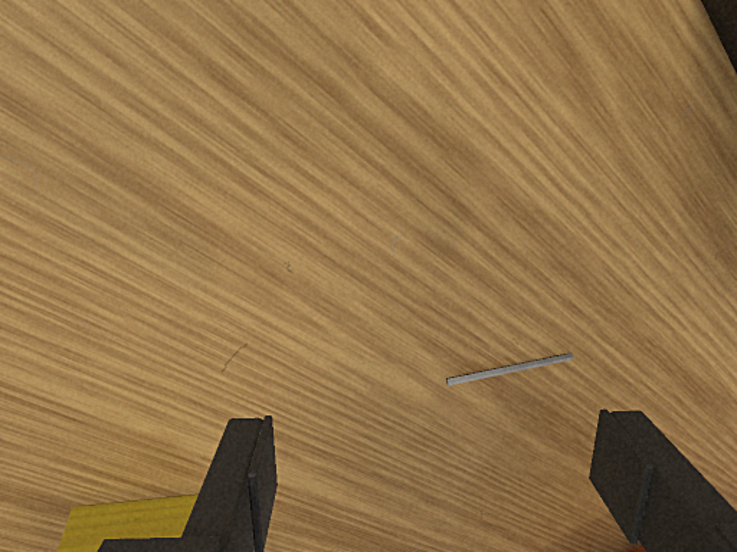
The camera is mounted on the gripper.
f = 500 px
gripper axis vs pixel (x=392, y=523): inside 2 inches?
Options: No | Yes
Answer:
No
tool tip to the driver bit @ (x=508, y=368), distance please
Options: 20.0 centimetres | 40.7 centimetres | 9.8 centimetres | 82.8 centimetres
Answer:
9.8 centimetres
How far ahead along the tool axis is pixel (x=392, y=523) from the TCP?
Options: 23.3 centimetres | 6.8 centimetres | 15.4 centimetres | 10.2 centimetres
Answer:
10.2 centimetres
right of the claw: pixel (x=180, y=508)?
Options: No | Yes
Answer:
No
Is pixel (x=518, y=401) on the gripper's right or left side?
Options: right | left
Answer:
right
